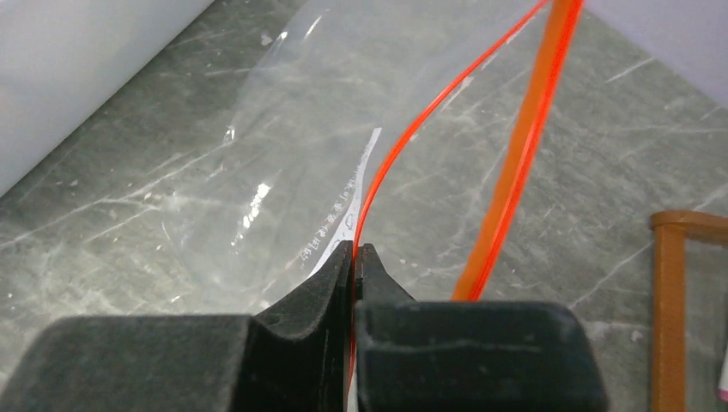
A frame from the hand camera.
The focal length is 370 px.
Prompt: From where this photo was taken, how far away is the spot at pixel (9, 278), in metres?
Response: approximately 0.307 metres

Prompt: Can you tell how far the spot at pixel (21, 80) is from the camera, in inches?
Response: approximately 10.2 inches

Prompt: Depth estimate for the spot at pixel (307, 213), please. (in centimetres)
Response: approximately 33.2 centimetres

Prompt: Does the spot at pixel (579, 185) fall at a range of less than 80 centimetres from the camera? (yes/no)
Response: yes

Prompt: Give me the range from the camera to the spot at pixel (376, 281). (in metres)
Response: approximately 0.104 metres

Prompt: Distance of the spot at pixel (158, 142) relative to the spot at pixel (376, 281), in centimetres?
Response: approximately 32.1 centimetres

